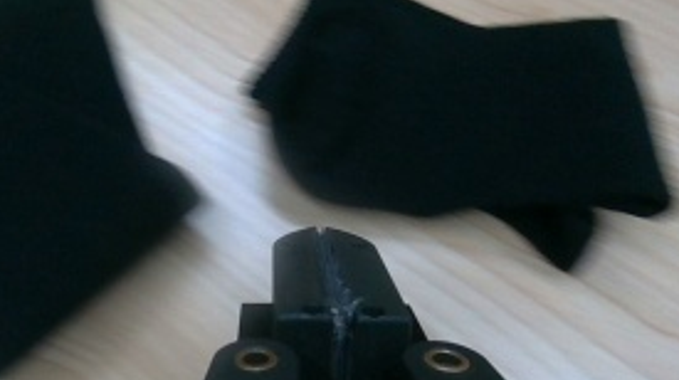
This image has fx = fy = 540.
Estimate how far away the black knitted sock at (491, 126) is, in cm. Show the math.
Physical size ≈ 12.4 cm
Edge pixels: (256, 85), (652, 155)
Apparent size = sqrt((652 - 256)^2 + (155 - 85)^2) = 402 px
Distance from the camera = focal length * physical size / apparent size = 540 * 12.4 / 402 = 16.7 cm
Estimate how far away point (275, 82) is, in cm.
18.3
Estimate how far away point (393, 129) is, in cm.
17.9
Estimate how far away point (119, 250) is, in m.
0.159
